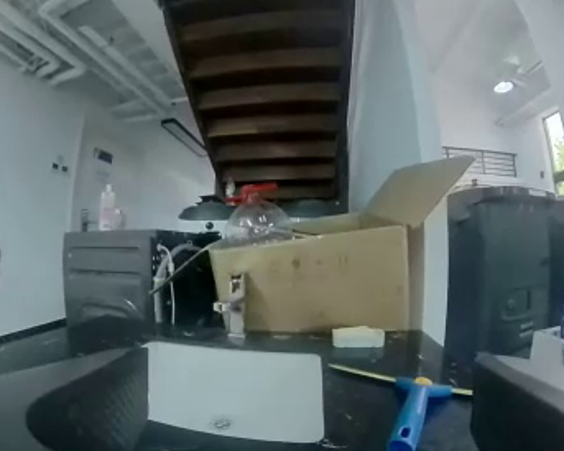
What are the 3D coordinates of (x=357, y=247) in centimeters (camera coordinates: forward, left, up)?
(60.6, -19.0, -5.5)

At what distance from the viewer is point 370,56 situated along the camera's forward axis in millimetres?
1440

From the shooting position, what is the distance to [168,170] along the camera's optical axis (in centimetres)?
364.4

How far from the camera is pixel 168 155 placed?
3.609 meters

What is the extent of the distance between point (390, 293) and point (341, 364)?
9.91 inches

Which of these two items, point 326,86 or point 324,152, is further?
point 324,152

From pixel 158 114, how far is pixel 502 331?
136.93 inches

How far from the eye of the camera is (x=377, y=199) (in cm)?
100.6

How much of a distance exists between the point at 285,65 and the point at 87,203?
2.306 m

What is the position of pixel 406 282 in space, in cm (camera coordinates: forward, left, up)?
(60.3, -33.0, -14.9)

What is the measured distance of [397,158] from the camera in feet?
3.619

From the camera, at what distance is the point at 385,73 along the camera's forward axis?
1.189m

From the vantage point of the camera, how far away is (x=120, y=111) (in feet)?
8.285

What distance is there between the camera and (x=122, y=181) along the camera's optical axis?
275.6 centimetres

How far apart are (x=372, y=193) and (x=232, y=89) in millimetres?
1383

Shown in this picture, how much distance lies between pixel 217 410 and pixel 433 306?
0.785 m

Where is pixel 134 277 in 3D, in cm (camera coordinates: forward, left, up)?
(85.4, 55.5, -18.9)

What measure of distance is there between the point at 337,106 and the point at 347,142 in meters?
0.420

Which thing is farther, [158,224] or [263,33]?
[158,224]

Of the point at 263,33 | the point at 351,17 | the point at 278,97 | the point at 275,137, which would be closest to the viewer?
the point at 351,17

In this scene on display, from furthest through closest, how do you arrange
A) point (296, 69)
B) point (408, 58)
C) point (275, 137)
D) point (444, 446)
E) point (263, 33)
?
1. point (275, 137)
2. point (296, 69)
3. point (263, 33)
4. point (408, 58)
5. point (444, 446)

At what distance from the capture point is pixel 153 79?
223.3 centimetres

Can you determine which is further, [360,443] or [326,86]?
[326,86]
